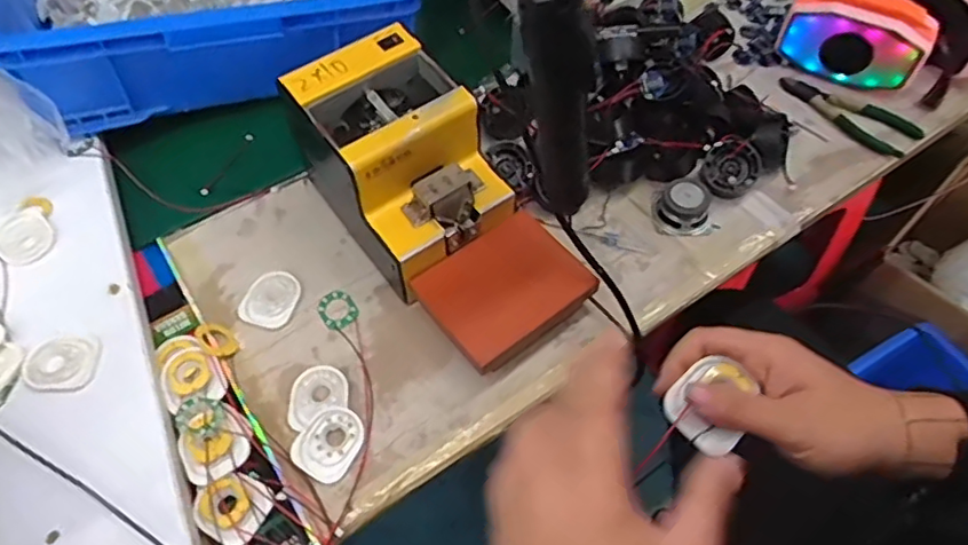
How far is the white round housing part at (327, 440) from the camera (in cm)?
54.2
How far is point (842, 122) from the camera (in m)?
0.720
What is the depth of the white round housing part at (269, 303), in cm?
62.0
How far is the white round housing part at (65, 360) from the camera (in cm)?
55.5
